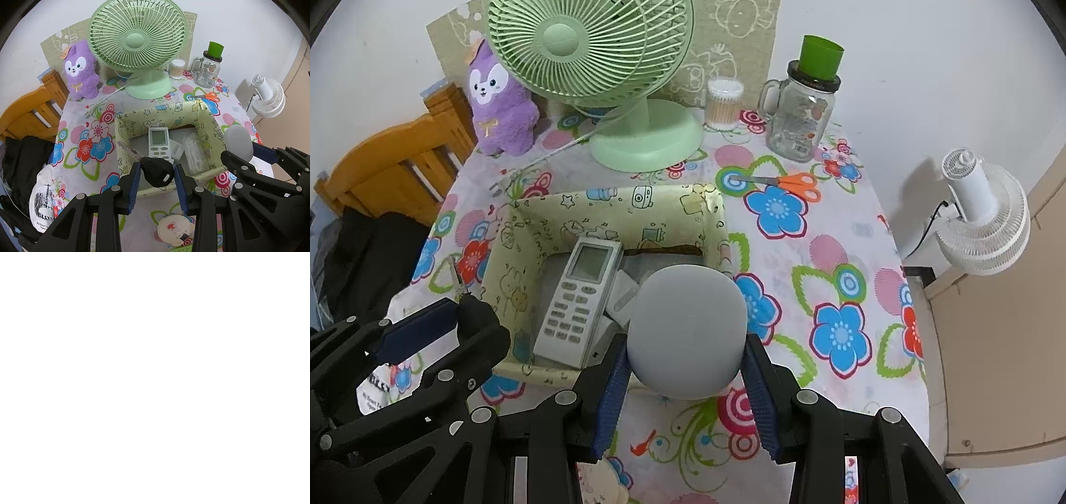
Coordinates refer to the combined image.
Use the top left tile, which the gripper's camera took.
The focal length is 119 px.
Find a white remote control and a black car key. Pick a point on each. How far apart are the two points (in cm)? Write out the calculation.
White remote control: pixel (158, 142), depth ≈ 24.5 cm
Black car key: pixel (157, 172), depth ≈ 11.8 cm
Offset across the image ≈ 2.2 cm
Depth offset = 24.5 − 11.8 = 12.7 cm
Straight-line distance = √(offset across the image² + depth offset²) = √(2.2² + 12.7²) = 12.9 cm
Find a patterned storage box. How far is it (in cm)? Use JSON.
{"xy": [165, 112], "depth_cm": 24.2}
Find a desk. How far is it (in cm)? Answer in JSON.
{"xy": [81, 124], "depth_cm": 32.9}
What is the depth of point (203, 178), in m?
0.167
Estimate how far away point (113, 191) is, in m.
0.071
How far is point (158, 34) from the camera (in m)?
0.164
